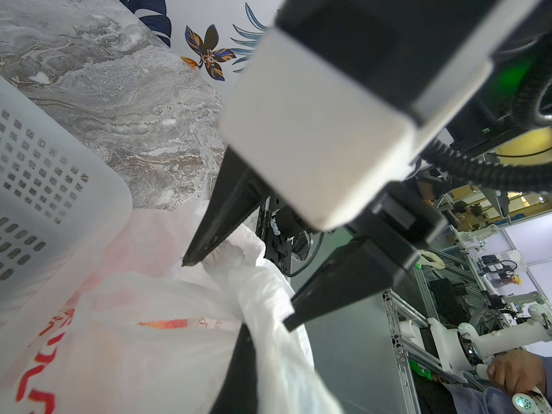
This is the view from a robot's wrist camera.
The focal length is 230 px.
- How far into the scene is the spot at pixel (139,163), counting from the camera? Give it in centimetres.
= 34.6
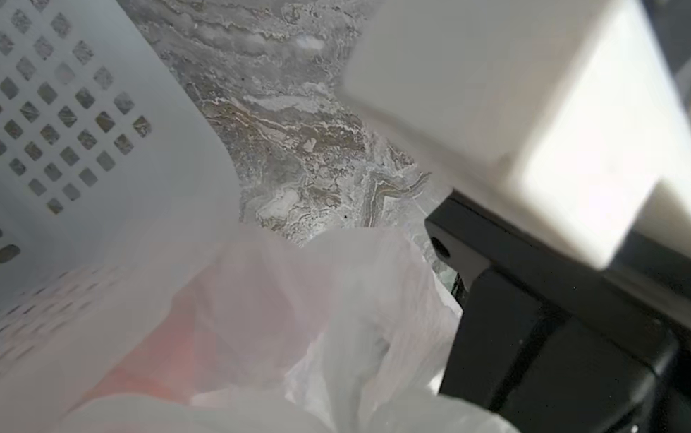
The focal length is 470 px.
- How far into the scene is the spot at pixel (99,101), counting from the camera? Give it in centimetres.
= 22.5
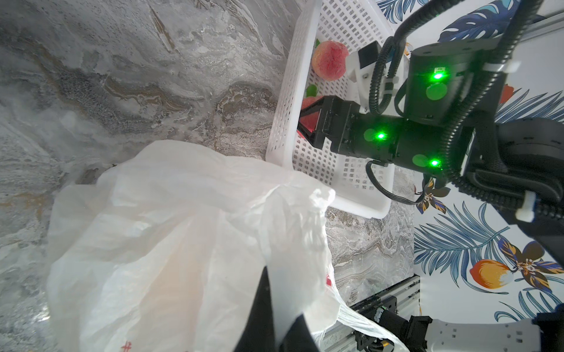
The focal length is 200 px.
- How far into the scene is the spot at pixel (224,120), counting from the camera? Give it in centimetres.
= 28.7
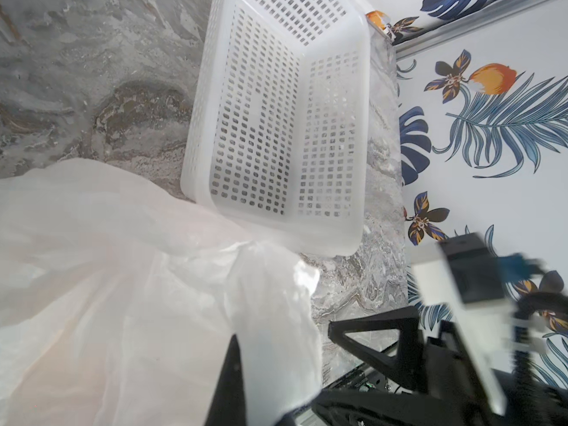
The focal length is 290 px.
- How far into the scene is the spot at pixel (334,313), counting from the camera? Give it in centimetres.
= 54.6
